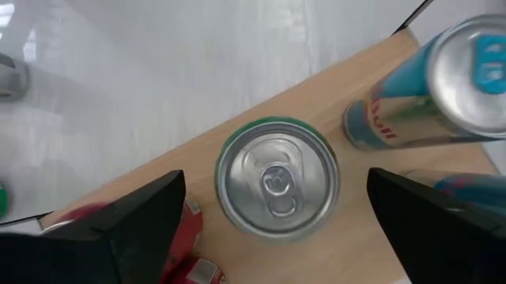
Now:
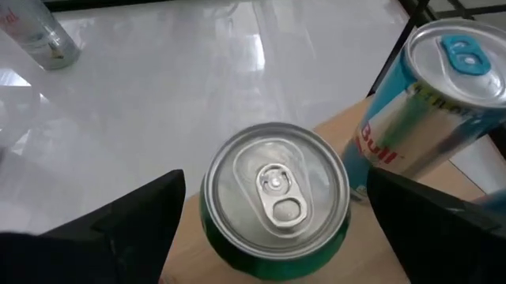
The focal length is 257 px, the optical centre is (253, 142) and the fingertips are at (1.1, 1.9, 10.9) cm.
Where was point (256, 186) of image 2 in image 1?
[260, 181]
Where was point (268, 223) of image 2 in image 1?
[267, 212]
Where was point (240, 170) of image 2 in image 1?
[248, 163]
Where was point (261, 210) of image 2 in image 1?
[261, 202]
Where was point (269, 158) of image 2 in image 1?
[274, 155]
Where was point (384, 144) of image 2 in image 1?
[387, 125]
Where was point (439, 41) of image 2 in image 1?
[475, 39]
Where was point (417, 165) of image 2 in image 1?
[407, 144]
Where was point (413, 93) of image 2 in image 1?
[421, 103]
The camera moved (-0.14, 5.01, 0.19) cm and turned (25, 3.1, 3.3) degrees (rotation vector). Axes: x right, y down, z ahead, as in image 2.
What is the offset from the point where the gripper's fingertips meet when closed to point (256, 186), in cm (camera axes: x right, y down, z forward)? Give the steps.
Same point in image 1: (260, 181)
Lens distortion: small
Without the rotation = (260, 181) rotated by (-25, -3.1, -3.3) degrees = (252, 313)
Disparity in y = 313 - 186 = 127 px
Pixels from centre = 313 - 142 = 171 px
Depth = (focal length · move down - pixels from centre · move ahead) / disparity = (257 · 5.01 - 171 · 0.19) / 127 = (1287.57 - 32.49) / 127 = 1255.08 / 127 = 9.9 cm
Right of the camera = (x - centre x) · depth / focal length = (256 - 253) · 9.9 / 257 = 0.1 cm
Down from the camera = (y - centre y) · depth / focal length = (186 - 142) · 9.9 / 257 = 1.7 cm
Offset = (right, down, depth) - fingertips = (0.1, 1.7, 9.9) - (1.1, 1.9, 10.9) = (-1.0, -0.2, -1.0) cm
Is that point where the fingertips would close? yes
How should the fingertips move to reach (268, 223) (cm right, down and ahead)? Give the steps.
Same point in image 1: (267, 212)
Lens distortion: small
Without the rotation = (267, 212) rotated by (-25, -3.1, -3.3) degrees = (264, 358)
Disparity in y = 358 - 223 = 135 px
Pixels from centre = 358 - 142 = 216 px
Depth = (focal length · move down - pixels from centre · move ahead) / disparity = (257 · 5.01 - 216 · 0.19) / 135 = (1287.57 - 41.04) / 135 = 1246.53 / 135 = 9.2 cm
Right of the camera = (x - centre x) · depth / focal length = (268 - 253) · 9.2 / 257 = 0.5 cm
Down from the camera = (y - centre y) · depth / focal length = (223 - 142) · 9.2 / 257 = 2.9 cm
Offset = (right, down, depth) - fingertips = (0.5, 2.9, 9.2) - (1.1, 1.9, 10.9) = (-0.6, 1.0, -1.7) cm
Is that point where the fingertips would close? yes
